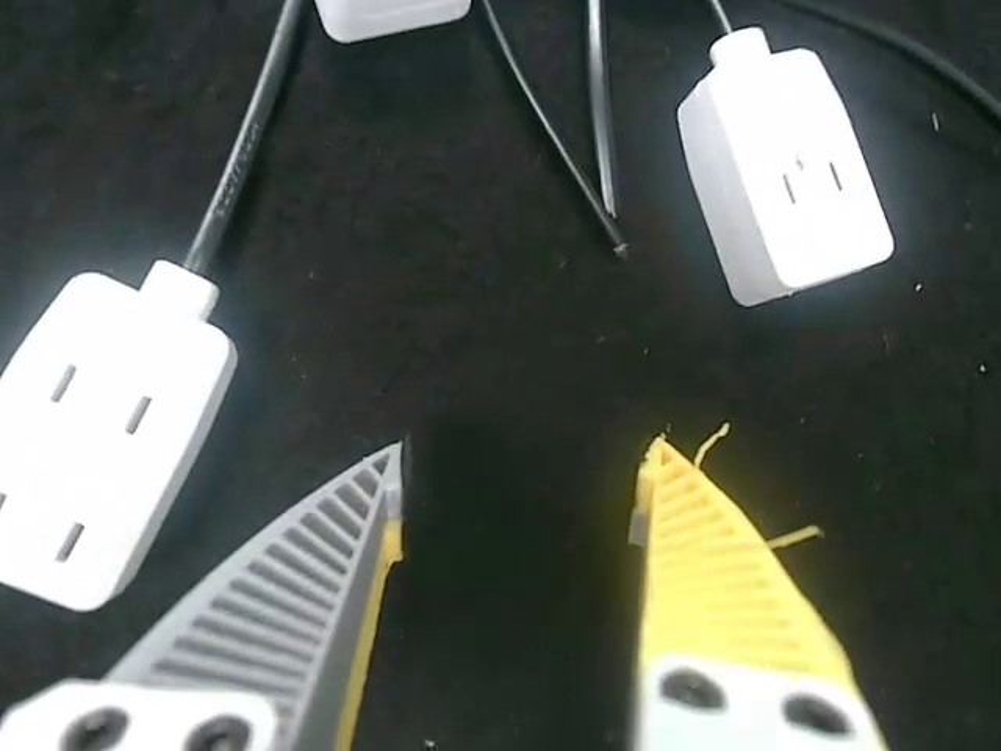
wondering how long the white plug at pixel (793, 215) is 55 millimeters
